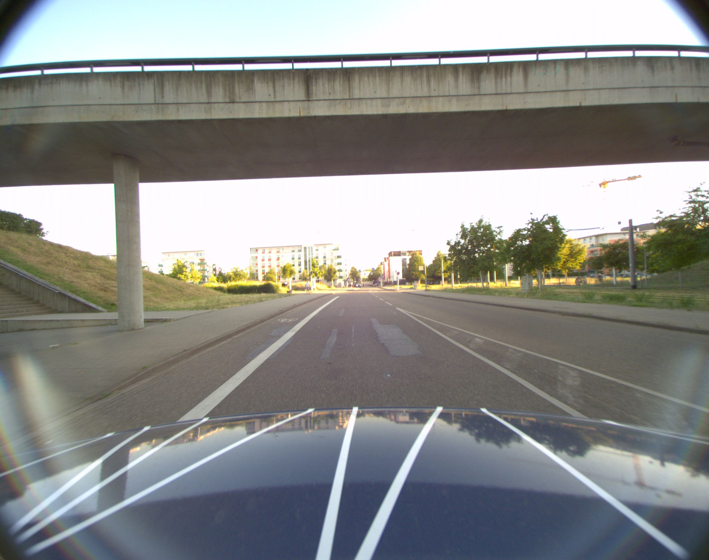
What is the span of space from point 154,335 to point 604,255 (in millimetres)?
39507

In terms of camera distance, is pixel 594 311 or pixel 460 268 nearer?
pixel 594 311

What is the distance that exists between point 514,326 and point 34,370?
1197 centimetres

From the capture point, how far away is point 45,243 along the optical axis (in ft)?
58.8

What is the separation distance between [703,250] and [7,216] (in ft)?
166

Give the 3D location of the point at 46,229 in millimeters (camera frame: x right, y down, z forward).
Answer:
(-23731, -4103, 19079)

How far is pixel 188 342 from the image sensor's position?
6639 millimetres

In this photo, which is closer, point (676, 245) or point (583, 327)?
point (583, 327)

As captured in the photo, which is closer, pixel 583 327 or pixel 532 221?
pixel 583 327

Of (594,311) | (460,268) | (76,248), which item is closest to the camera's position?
(594,311)

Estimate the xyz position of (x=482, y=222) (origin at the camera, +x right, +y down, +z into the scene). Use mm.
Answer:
(13501, -6406, 26599)

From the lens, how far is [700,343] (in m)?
5.92

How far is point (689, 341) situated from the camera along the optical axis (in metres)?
6.15

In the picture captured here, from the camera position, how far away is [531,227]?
18.3m

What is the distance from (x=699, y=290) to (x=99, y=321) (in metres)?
36.0

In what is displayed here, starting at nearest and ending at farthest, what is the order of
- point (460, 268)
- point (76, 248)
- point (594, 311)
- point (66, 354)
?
point (66, 354), point (594, 311), point (76, 248), point (460, 268)

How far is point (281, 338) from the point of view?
7458 millimetres

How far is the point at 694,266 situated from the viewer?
1045 inches

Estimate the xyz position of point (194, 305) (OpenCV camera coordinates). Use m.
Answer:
(-10.75, 1.52, 16.62)

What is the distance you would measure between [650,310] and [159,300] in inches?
1081

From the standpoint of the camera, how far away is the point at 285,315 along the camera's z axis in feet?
40.5

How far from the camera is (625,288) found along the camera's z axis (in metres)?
22.6

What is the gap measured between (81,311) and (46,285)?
2.34 m
